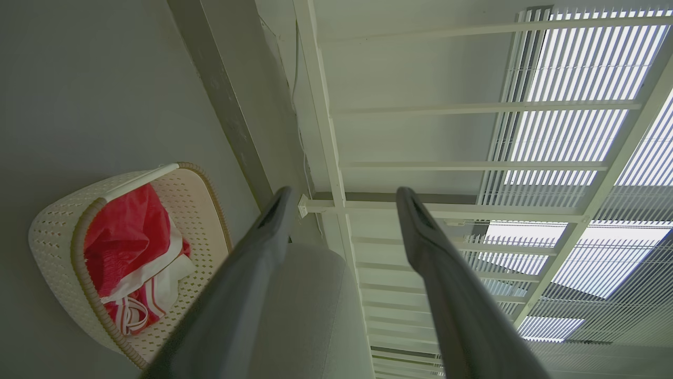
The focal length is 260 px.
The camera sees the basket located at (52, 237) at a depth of 10 inches.
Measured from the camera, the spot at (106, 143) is 16 inches away.
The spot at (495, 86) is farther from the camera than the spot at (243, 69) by 8 inches.
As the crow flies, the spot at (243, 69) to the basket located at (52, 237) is 21 inches.
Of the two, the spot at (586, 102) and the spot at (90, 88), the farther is the spot at (586, 102).
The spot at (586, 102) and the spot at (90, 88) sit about 46 inches from each other.
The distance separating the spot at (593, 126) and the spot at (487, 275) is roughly 29 inches.
